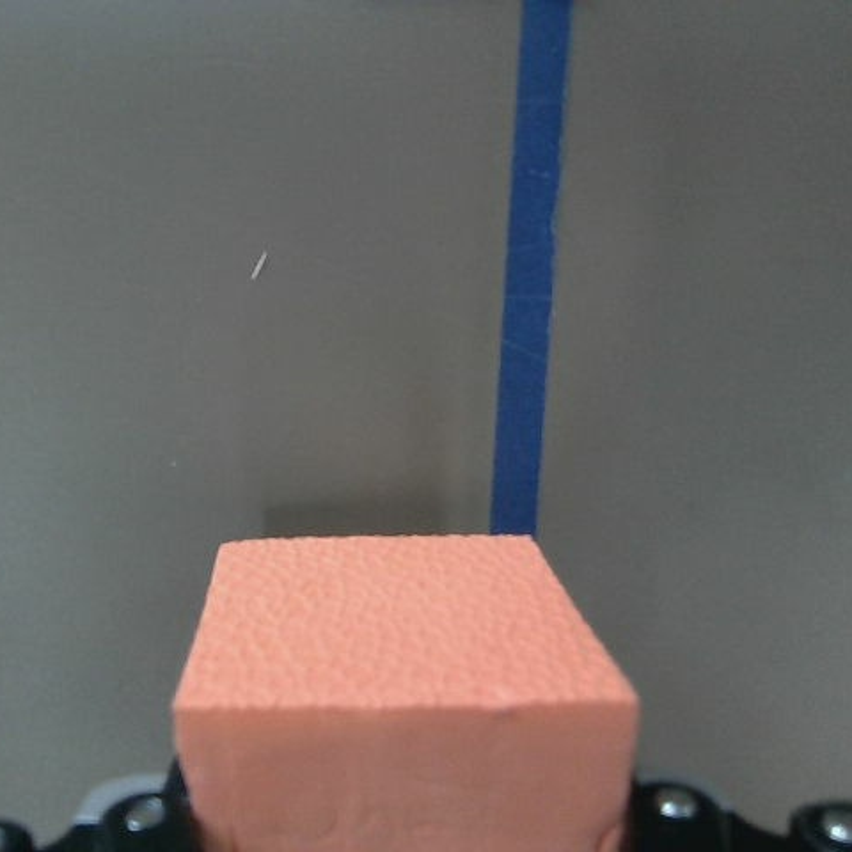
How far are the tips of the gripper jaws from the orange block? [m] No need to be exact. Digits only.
0.06
